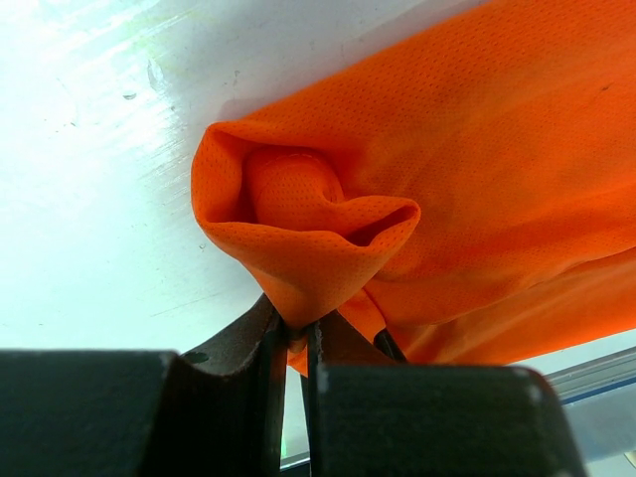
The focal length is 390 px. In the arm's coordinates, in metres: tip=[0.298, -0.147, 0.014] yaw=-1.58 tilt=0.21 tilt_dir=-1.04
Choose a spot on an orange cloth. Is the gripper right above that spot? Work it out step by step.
Orange cloth: at (440, 193)
Where the gripper would land: (299, 276)
Gap right in the image ≈ 0.049 m
Gap up in the image ≈ 0.037 m
Image right, in the arm's axes = (cos(yaw), sin(yaw)) = (cos(-1.58), sin(-1.58)) = (-0.009, -1.000)
Image up, in the arm's axes = (-sin(yaw), cos(yaw)) = (1.000, -0.009)
Move = gap right * image right + gap up * image up = 0.049 * (-0.009, -1.000) + 0.037 * (1.000, -0.009) = (0.037, -0.049) m
New position = tip + move = (0.298, -0.147) + (0.037, -0.049) = (0.335, -0.196) m
Distance to move = sqrt(0.037^2 + (-0.049)^2) = 0.061 m
Lined up (within 0.02 m)? 0.061 >= 0.02, so no
